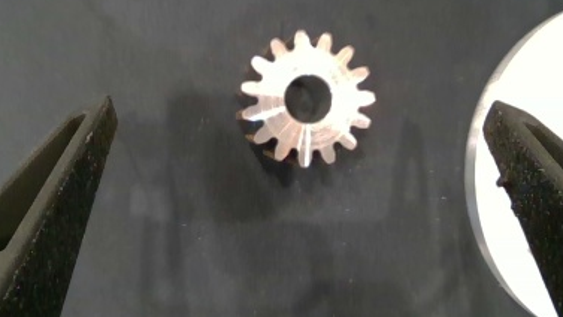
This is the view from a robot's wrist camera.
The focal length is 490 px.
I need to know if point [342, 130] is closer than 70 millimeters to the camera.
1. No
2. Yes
1

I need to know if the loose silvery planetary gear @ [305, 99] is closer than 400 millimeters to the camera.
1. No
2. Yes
2

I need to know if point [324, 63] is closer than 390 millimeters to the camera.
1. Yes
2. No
1

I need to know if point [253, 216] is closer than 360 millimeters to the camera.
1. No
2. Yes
2

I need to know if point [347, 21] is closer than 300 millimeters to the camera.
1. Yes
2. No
1

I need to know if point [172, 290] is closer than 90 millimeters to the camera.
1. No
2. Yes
1

